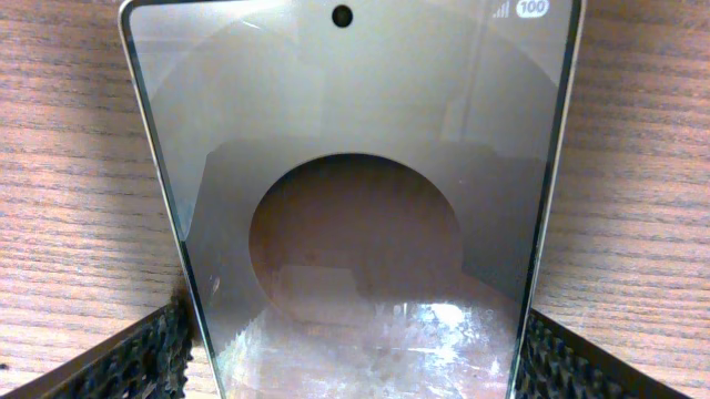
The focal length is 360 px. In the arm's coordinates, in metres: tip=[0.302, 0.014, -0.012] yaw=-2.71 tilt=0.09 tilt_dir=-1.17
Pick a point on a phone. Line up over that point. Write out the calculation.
Phone: pixel (353, 118)
Going straight down, the gripper lands at: (354, 327)
Gap right in the picture ≈ 0.000 m
Gap up in the picture ≈ 0.056 m
Picture right, in the arm's axes = (cos(yaw), sin(yaw)) = (cos(-2.71), sin(-2.71)) = (-0.908, -0.418)
Picture up, in the arm's axes = (-sin(yaw), cos(yaw)) = (0.418, -0.908)
Move = gap right * picture right + gap up * picture up = 0.000 * (-0.908, -0.418) + 0.056 * (0.418, -0.908) = (0.023, -0.051) m
New position = tip + move = (0.302, 0.014) + (0.023, -0.051) = (0.325, -0.037) m
Length of the move = sqrt(0.023^2 + (-0.051)^2) = 0.056 m
Lined up to begin with (within 0.02 m)? 0.056 >= 0.02, so no
